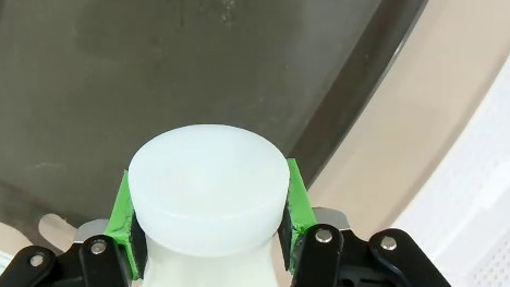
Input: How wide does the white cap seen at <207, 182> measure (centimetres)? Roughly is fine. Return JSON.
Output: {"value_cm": 5}
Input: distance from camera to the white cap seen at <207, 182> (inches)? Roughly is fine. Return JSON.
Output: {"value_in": 5}
